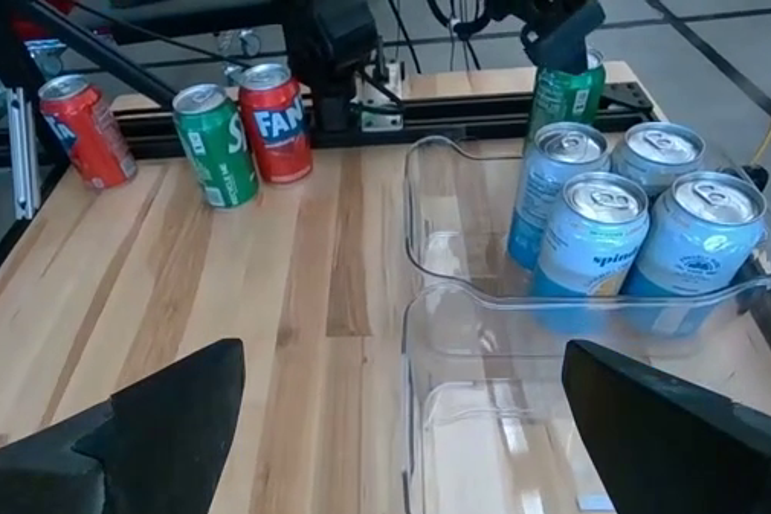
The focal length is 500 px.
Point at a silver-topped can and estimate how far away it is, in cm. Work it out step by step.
Pixel: (568, 147)
Opposite edges: (508, 235), (589, 126)
Apparent size = sqrt((589 - 508)^2 + (235 - 126)^2) = 136 px
Physical size ≈ 11.0 cm
Depth = focal length * physical size / apparent size = 500 * 11.0 / 136 = 40.4 cm
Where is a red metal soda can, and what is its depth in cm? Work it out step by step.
Pixel: (77, 112)
Opposite edges: (64, 144), (114, 117)
Apparent size = sqrt((114 - 64)^2 + (144 - 117)^2) = 57 px
Physical size ≈ 6.3 cm
Depth = focal length * physical size / apparent size = 500 * 6.3 / 57 = 55.3 cm
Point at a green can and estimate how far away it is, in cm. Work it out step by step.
Pixel: (205, 109)
Opposite edges: (196, 86), (236, 206)
Apparent size = sqrt((236 - 196)^2 + (206 - 86)^2) = 126 px
Physical size ≈ 13.0 cm
Depth = focal length * physical size / apparent size = 500 * 13.0 / 126 = 51.6 cm
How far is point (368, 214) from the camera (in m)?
0.539
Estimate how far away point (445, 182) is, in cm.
56.5
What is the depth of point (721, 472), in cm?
6.5
